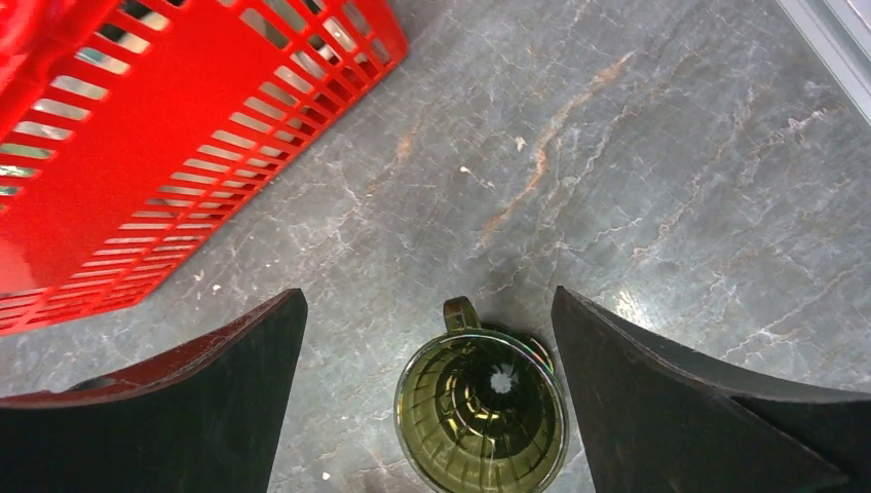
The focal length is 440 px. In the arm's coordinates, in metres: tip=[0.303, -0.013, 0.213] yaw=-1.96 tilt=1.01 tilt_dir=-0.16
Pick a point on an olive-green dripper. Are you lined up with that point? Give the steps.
Olive-green dripper: pixel (479, 406)
Where the gripper would land if lowered straight down: (518, 290)
Offset right in the image ≈ -0.028 m
Offset up in the image ≈ -0.084 m
Image right, in the arm's axes = (cos(yaw), sin(yaw)) = (cos(-1.96), sin(-1.96)) = (-0.379, -0.925)
Image up, in the arm's axes = (-sin(yaw), cos(yaw)) = (0.925, -0.379)
Move = offset right × image right + offset up × image up = -0.028 × (-0.379, -0.925) + (-0.084) × (0.925, -0.379) = (-0.067, 0.058) m
Target = tip + move = (0.303, -0.013) + (-0.067, 0.058) = (0.236, 0.045) m
Length of the move = √((-0.067)² + 0.058²) = 0.089 m
Lined up (within 0.02 m)? 0.089 ≥ 0.02, so no
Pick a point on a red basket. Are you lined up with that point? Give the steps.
Red basket: pixel (171, 95)
Where the gripper would land if lowered straight down: (518, 290)
Offset right in the image ≈ -0.165 m
Offset up in the image ≈ 0.113 m
Image right, in the arm's axes = (cos(yaw), sin(yaw)) = (cos(-1.96), sin(-1.96)) = (-0.379, -0.925)
Image up, in the arm's axes = (-sin(yaw), cos(yaw)) = (0.925, -0.379)
Move = offset right × image right + offset up × image up = -0.165 × (-0.379, -0.925) + 0.113 × (0.925, -0.379) = (0.167, 0.110) m
Target = tip + move = (0.303, -0.013) + (0.167, 0.110) = (0.470, 0.097) m
Length of the move = √(0.167² + 0.110²) = 0.200 m
Lined up (within 0.02 m)? 0.200 ≥ 0.02, so no
